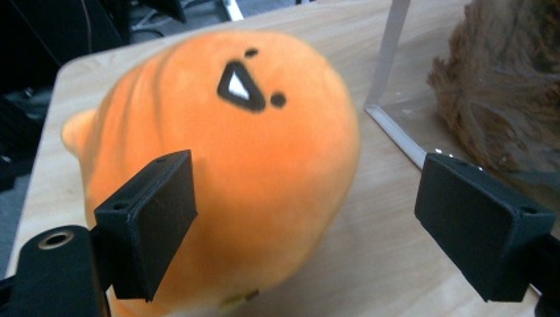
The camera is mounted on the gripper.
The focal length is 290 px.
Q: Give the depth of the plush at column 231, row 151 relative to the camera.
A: 10.5 centimetres
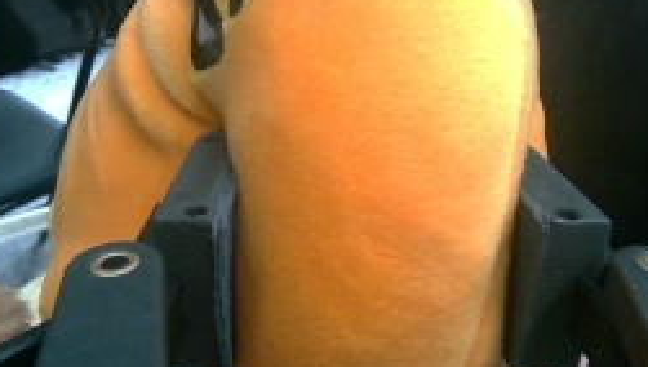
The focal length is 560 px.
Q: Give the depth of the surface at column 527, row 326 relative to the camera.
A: 8.4 centimetres
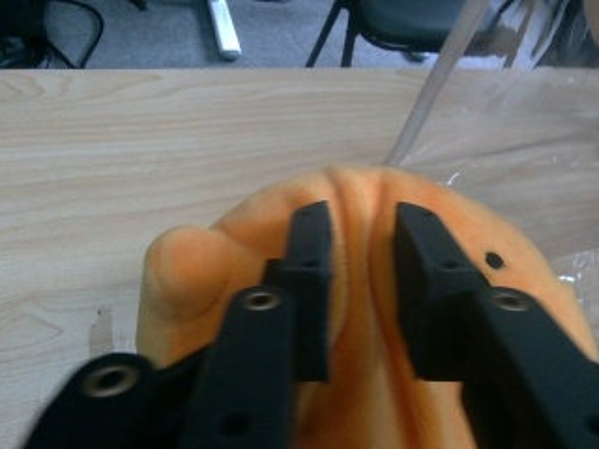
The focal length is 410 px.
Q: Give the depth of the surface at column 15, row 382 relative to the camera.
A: 16.9 centimetres
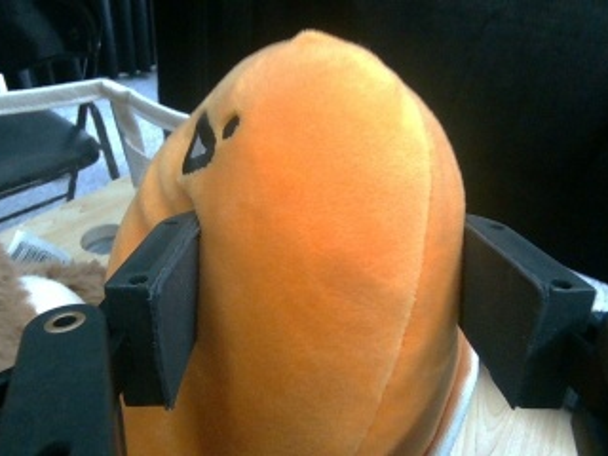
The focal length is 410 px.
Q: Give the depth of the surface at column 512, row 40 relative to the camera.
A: 104.3 centimetres
